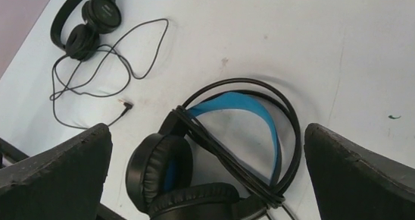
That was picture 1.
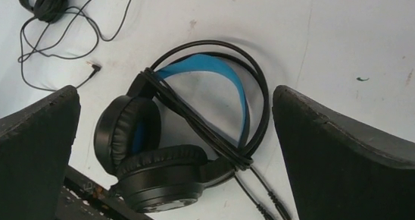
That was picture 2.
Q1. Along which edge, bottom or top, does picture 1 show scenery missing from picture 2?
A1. Top

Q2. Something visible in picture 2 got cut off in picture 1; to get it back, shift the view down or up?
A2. Down

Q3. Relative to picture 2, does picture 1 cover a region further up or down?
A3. Up

